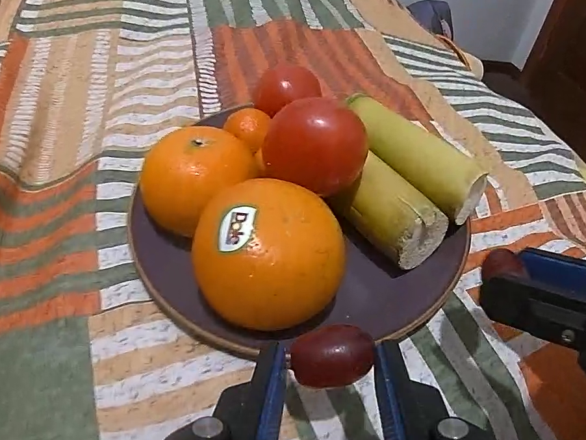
(1) Tell me if the large orange at pixel column 267, row 252 is wider than 5 cm. Return a boolean.
Solution: True
(2) For this image, determine the depth of the red tomato at pixel column 315, row 147.
Solution: 17.5 cm.
(3) How do the dark brown plate at pixel column 390, row 302 and the large orange at pixel column 267, row 252 compare, which is closer to the camera?
Solution: The large orange.
(4) What's the distance from my viewpoint to the patterned bedspread at pixel column 8, row 203?
Solution: 19.3 cm.
